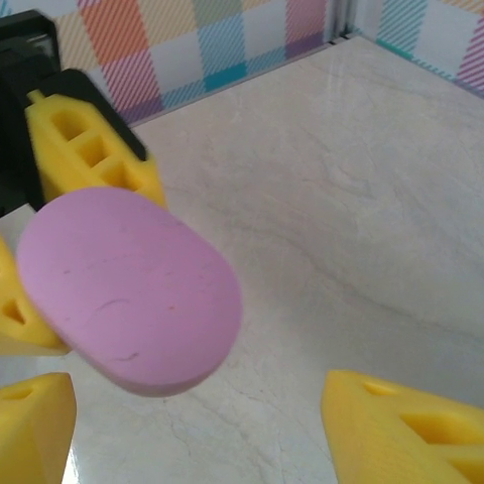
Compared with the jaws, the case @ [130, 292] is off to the left.
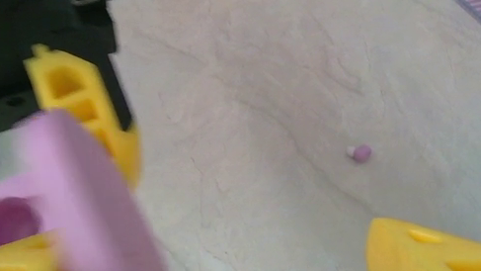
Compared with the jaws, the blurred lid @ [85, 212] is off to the left.
